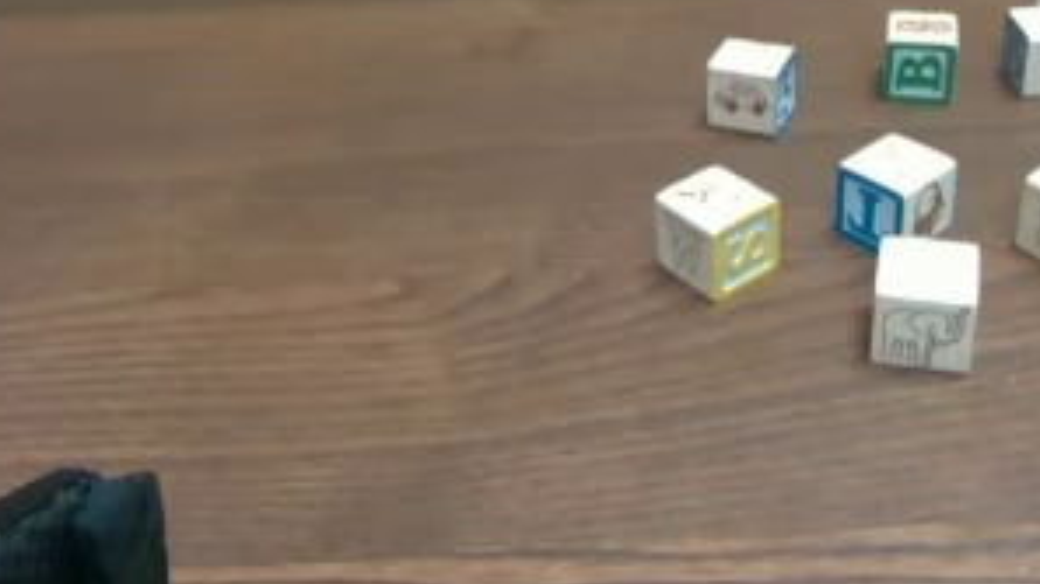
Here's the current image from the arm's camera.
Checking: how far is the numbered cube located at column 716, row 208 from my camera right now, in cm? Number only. 38.1
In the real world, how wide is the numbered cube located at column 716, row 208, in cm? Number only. 4.2
